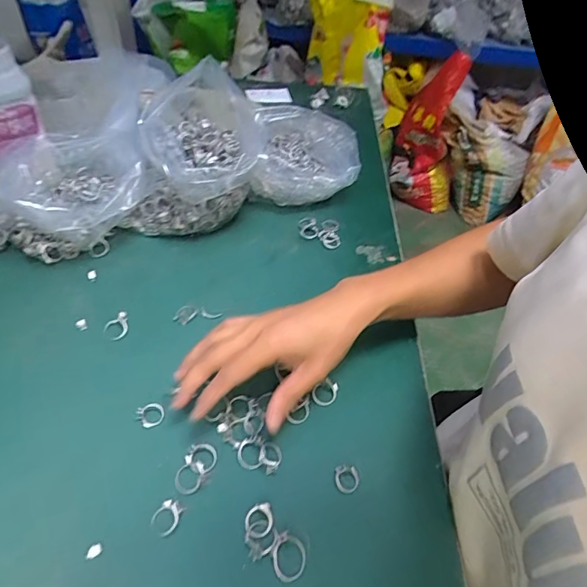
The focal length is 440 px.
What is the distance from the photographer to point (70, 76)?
711mm

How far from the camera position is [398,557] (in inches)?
11.81

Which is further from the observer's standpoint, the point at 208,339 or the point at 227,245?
the point at 227,245

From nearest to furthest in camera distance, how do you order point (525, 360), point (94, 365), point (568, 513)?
1. point (568, 513)
2. point (525, 360)
3. point (94, 365)

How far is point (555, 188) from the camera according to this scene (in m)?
0.301

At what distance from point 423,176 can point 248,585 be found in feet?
5.847

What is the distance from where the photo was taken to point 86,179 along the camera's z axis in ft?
1.685

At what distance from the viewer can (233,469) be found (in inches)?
13.06

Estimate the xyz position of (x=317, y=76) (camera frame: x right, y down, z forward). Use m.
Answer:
(0.090, -0.826, 1.673)

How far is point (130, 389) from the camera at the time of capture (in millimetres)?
375

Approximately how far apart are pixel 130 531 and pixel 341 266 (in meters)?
0.319

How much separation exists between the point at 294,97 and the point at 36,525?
2.349 feet

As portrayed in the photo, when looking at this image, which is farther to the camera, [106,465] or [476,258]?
[476,258]

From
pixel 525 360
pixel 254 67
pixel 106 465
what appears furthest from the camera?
pixel 254 67

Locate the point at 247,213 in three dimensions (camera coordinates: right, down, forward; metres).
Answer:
(-0.058, -0.100, 0.549)

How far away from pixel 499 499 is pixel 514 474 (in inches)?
1.11

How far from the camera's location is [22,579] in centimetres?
27.7

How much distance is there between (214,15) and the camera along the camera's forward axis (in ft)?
5.220

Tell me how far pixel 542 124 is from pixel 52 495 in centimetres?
206.1

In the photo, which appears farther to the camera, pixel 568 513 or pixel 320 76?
pixel 320 76

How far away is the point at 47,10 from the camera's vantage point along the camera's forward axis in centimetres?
182.0

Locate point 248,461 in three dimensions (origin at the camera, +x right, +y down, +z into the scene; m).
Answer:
(-0.034, 0.129, 0.339)

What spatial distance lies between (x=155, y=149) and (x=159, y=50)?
4.187 ft
